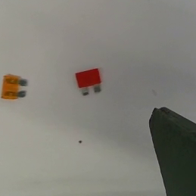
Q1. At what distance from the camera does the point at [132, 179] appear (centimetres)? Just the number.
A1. 23.0

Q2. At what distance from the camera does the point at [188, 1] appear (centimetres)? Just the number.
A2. 25.3

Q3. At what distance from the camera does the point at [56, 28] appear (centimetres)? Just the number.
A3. 24.4

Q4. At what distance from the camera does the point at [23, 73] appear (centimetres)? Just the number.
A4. 23.7

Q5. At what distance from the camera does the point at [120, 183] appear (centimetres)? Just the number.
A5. 22.9

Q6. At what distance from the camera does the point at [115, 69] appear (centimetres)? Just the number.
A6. 24.1

